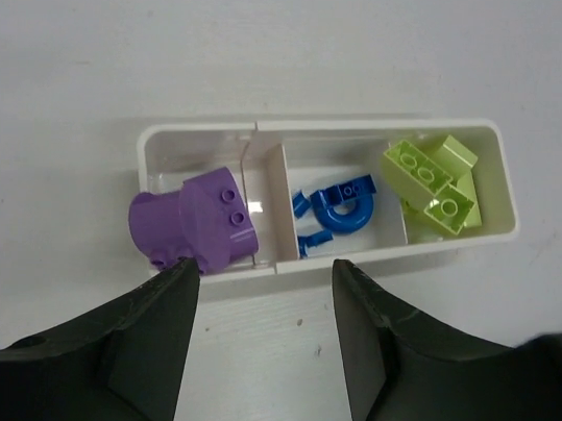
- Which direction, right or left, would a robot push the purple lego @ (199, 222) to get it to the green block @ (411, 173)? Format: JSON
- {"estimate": "right"}
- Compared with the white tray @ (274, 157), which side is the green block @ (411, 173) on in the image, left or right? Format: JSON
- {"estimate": "right"}
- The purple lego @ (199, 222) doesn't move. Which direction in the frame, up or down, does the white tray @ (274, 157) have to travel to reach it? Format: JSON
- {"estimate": "down"}
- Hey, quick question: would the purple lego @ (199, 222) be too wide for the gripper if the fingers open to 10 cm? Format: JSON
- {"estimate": false}
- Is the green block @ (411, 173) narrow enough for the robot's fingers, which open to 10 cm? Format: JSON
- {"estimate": true}
